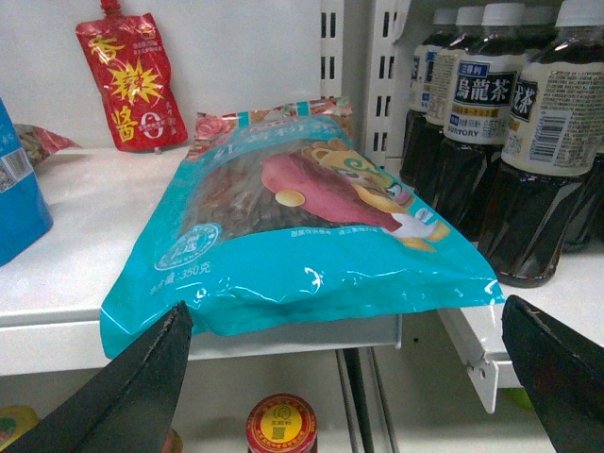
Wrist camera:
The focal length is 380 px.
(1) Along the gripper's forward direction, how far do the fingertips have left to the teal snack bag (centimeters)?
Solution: around 9.3 cm
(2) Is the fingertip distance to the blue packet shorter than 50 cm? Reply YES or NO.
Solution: YES
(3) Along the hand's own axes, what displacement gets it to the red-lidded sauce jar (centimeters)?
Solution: 3.6 cm to the left, 28.8 cm down, 15.4 cm forward
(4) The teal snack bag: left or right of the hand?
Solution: left
